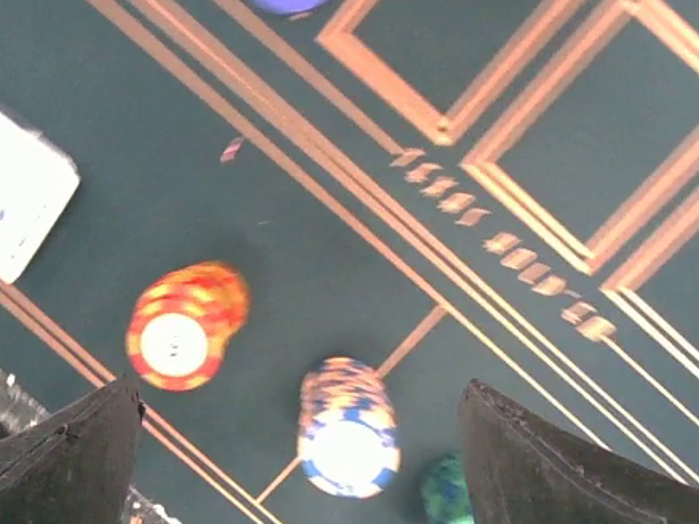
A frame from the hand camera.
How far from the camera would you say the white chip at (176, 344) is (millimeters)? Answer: 265 mm
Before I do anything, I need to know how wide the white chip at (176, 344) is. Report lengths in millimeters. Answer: 29 mm
